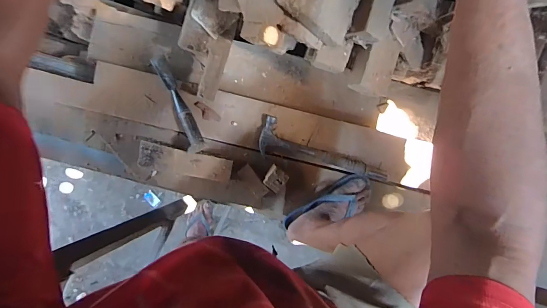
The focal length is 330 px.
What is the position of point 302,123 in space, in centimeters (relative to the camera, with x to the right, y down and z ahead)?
(7.2, -7.6, 83.0)

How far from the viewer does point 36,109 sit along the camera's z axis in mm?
847

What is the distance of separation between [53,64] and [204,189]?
0.508m

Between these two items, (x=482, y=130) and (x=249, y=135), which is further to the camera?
(x=249, y=135)

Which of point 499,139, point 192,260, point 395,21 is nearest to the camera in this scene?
point 499,139

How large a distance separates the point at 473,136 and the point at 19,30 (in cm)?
35.9

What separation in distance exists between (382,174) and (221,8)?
0.541 meters

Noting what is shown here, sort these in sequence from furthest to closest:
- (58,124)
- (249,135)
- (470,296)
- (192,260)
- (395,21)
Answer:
(58,124) > (249,135) > (395,21) > (192,260) > (470,296)

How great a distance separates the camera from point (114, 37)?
0.840 metres

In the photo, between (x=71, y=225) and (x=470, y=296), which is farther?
(x=71, y=225)

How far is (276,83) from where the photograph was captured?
883 millimetres

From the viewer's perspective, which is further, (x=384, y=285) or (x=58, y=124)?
(x=58, y=124)

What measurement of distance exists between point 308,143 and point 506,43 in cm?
58.8

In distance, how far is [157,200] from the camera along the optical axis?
2.203 metres

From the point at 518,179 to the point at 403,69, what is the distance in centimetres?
51.3

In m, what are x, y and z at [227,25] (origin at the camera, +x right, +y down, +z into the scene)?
(-0.099, -0.277, 0.712)

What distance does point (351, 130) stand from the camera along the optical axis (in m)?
0.853

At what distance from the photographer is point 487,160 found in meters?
0.266

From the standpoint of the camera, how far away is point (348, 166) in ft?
2.689

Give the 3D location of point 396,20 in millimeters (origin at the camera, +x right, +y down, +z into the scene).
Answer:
(247, -268, 662)

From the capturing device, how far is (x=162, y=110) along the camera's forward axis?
804 millimetres

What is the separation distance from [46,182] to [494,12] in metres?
2.373

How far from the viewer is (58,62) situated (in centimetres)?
86.3
